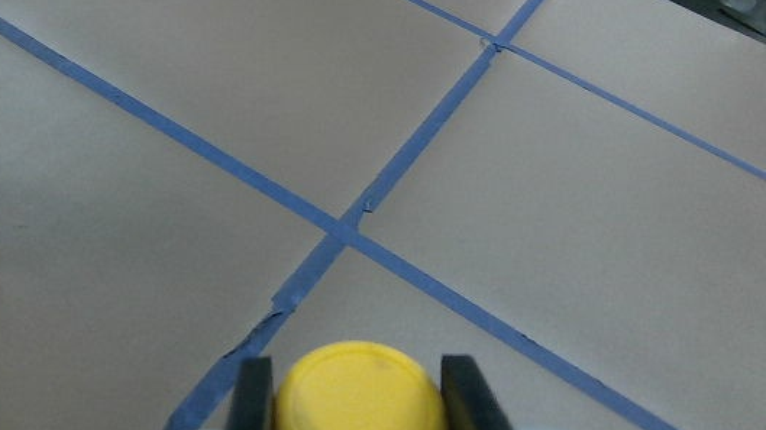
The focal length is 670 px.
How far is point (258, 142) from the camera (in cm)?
32.5
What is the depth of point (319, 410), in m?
0.139
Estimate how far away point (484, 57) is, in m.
0.441
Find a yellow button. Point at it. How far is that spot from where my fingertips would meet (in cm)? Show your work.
Where the fingertips would meet: pixel (355, 400), depth ≈ 16.0 cm
Yellow button: pixel (358, 410), depth ≈ 13.9 cm
Forward = object depth - fingertip depth = 13.9 - 16.0 = -2.1 cm
Right of the fingertips ≈ -0.1 cm
Down from the fingertips ≈ -0.5 cm
Total distance = sqrt(forward^2 + right^2 + down^2) = sqrt((-2.1)^2 + (-0.1)^2 + (-0.5)^2) = 2.2 cm
